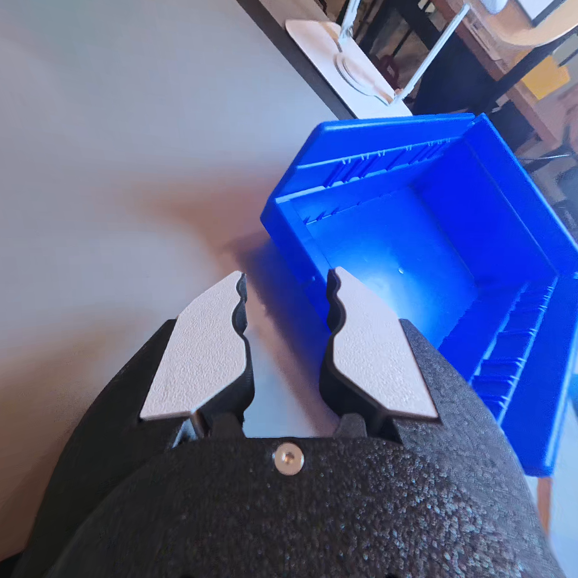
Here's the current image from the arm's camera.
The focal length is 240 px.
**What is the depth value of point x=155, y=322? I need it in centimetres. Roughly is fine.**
roughly 16 centimetres

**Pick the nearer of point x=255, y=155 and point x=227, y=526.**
point x=227, y=526

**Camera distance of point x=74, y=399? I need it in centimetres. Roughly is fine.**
roughly 13 centimetres

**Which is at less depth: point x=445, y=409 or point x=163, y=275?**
point x=445, y=409

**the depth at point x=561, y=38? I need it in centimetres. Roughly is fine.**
roughly 76 centimetres

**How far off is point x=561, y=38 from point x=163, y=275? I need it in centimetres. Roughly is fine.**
roughly 136 centimetres

